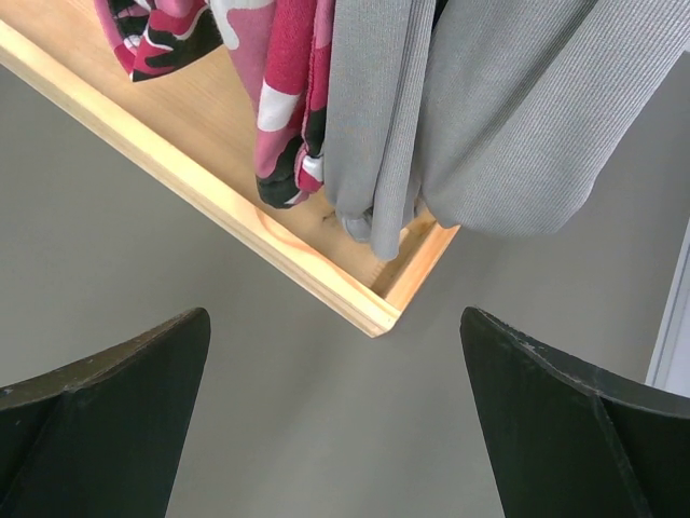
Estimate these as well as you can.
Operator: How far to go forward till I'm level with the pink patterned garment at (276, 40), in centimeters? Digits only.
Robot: 5.5
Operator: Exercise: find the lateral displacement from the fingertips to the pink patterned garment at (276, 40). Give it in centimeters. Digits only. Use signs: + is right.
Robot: -1.7
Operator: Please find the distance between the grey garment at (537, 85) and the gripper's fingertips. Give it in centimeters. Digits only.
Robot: 9.6
